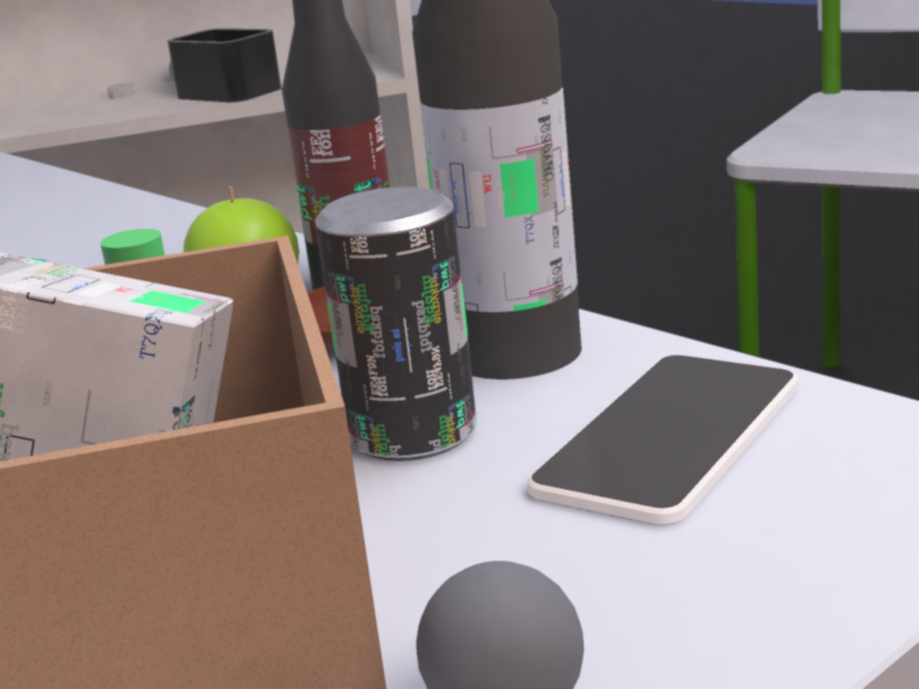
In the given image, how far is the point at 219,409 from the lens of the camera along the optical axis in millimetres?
638

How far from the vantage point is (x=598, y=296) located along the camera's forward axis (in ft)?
8.831

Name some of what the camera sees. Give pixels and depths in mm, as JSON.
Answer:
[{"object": "phone", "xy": [664, 439], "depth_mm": 639}]

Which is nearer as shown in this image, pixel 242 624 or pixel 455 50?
pixel 242 624

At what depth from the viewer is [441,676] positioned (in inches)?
17.47

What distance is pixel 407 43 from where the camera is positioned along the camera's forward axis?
173.7 centimetres

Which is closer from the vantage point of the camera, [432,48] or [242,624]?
[242,624]

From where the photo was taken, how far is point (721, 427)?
0.645 metres

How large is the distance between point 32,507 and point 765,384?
387 millimetres

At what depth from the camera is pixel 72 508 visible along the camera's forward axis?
1.415 ft

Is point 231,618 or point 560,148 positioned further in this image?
point 560,148

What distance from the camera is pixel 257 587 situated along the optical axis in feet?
1.493

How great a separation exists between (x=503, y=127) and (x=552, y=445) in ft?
0.536

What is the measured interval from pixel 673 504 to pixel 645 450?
53mm

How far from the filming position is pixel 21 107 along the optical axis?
1844mm

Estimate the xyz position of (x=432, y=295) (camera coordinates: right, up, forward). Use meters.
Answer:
(-0.013, 0.023, 0.634)

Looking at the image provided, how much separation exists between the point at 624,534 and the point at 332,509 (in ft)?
0.567

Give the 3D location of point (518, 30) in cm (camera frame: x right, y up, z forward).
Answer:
(2.9, 15.6, 67.5)
